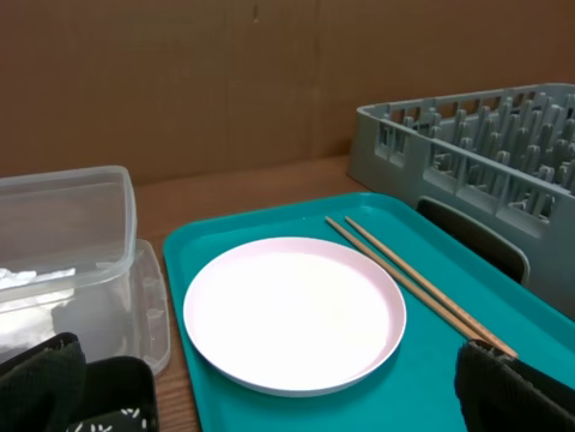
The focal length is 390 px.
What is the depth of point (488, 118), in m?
0.622
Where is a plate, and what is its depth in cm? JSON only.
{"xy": [296, 310], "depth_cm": 34.6}
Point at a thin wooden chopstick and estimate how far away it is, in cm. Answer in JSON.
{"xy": [447, 301], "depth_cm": 35.1}
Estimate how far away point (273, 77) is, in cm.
58.9
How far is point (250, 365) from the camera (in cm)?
29.3
